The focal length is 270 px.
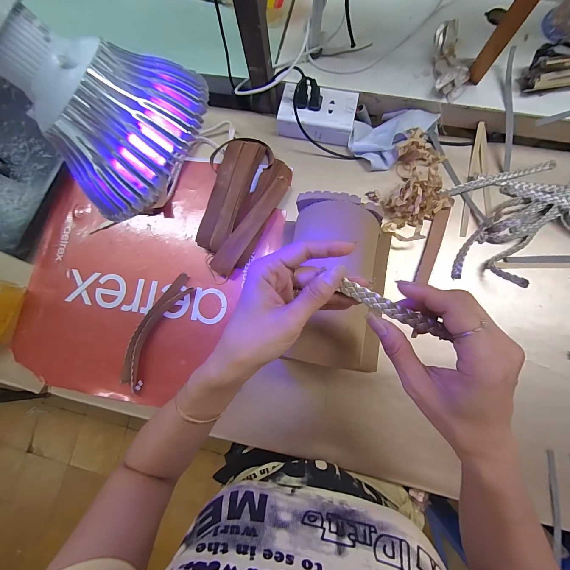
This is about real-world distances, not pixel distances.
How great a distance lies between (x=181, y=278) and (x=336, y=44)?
17.89 inches

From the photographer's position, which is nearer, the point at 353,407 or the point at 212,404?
the point at 212,404

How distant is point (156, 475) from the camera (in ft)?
0.923

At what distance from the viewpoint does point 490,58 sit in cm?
37.4

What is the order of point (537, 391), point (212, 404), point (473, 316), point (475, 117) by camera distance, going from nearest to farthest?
point (473, 316), point (212, 404), point (537, 391), point (475, 117)

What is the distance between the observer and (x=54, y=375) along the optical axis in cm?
42.1

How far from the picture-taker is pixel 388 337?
0.203 m

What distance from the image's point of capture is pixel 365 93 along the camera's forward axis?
42.9cm

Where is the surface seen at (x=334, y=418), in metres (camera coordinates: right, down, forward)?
(0.072, 0.192, 0.384)

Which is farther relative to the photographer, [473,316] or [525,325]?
[525,325]

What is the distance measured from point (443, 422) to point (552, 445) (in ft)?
1.042

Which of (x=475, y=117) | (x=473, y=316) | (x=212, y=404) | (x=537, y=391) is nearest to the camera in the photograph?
(x=473, y=316)

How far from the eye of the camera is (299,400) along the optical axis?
387 mm

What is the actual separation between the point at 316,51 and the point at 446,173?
29.0cm

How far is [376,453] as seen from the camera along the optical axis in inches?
14.54

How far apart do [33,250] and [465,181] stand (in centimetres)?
72.8

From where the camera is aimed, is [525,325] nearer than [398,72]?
Yes

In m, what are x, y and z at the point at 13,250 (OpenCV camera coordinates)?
(-0.450, -0.058, 0.443)

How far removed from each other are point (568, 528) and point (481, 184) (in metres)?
0.465

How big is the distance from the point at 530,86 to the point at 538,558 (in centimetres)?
56.4

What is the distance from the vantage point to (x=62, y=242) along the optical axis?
460mm

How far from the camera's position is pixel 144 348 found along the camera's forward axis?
1.356 feet

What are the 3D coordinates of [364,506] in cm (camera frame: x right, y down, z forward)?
(7.1, 19.7, 23.7)
